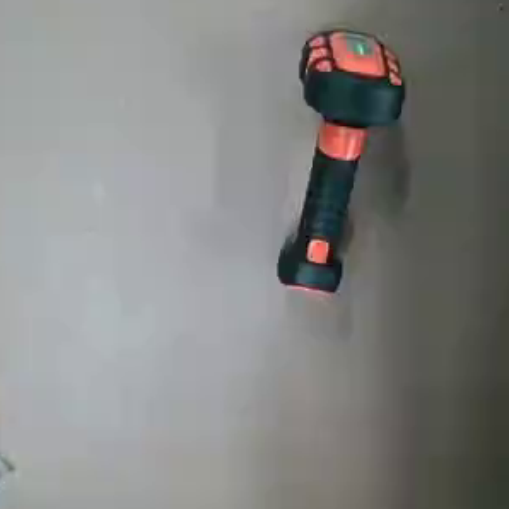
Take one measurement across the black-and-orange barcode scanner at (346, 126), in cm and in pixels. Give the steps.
Physical size: about 18.9 cm
Opposite edges: (329, 290), (357, 34)
Apparent size = sqrt((357 - 329)^2 + (290 - 34)^2) = 258 px
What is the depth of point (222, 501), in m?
0.643
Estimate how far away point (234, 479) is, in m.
0.635
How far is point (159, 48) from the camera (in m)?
0.527
